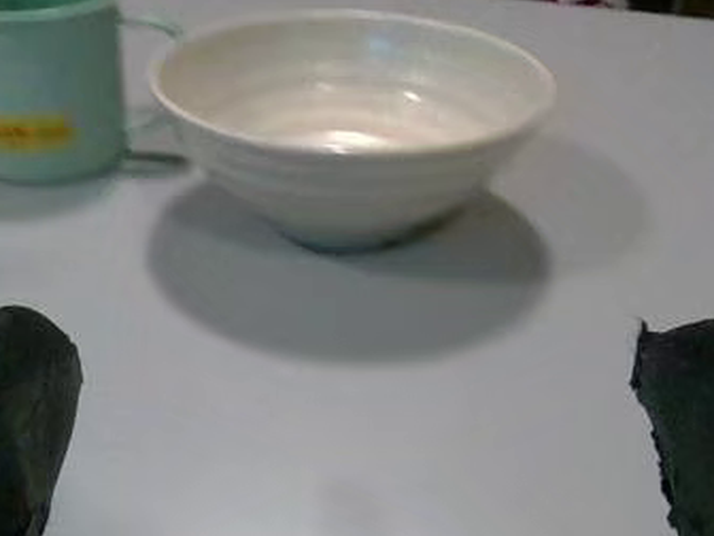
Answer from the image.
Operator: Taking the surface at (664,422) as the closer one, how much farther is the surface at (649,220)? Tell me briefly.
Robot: About 0.293 meters further away.
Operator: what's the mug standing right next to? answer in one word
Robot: bowl
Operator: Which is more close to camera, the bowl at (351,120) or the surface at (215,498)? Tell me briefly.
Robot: The nearer one is the surface at (215,498).
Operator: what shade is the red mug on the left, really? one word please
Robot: green
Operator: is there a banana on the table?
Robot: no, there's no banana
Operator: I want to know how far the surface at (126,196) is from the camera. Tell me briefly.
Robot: 0.391 meters, roughly.
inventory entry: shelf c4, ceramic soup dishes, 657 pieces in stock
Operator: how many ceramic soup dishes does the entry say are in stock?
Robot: the entry lists 657 pieces in stock.
